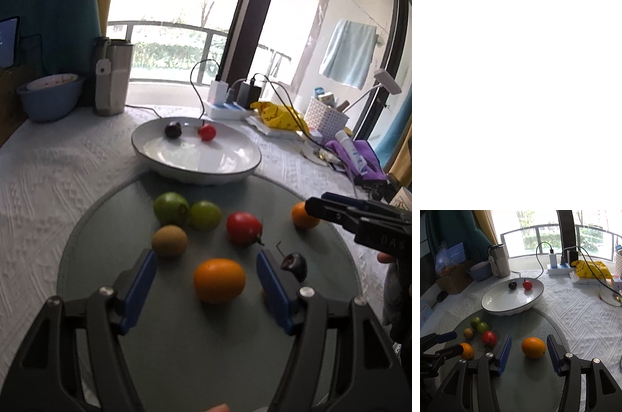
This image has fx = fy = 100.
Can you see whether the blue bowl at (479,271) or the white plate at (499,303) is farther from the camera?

The blue bowl is further.

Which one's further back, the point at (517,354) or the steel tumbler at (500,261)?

The steel tumbler at (500,261) is further.

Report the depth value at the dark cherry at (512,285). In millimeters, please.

I'd say 300 mm.

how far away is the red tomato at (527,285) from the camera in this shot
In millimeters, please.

Approximately 275 mm.

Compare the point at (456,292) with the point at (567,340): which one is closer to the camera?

The point at (567,340), it seems.

